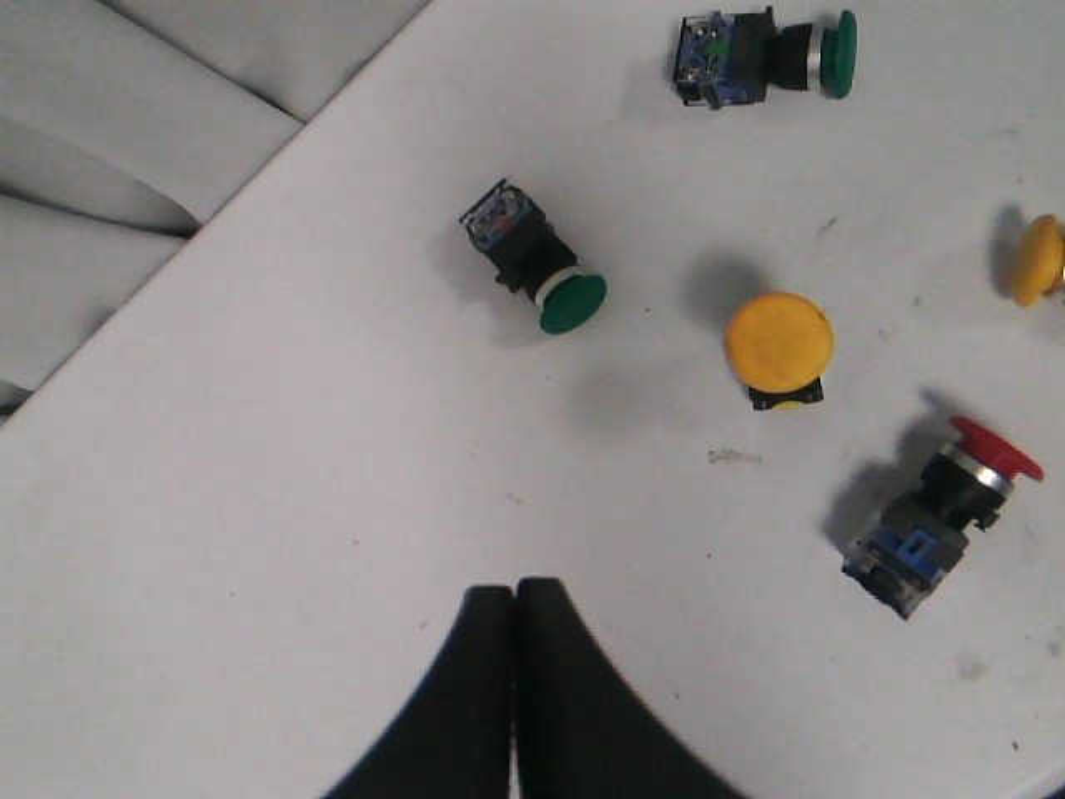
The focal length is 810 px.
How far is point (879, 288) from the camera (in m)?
0.370
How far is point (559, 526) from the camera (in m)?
0.409
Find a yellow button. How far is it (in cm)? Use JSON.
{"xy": [777, 337], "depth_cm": 30.5}
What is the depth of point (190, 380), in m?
0.495
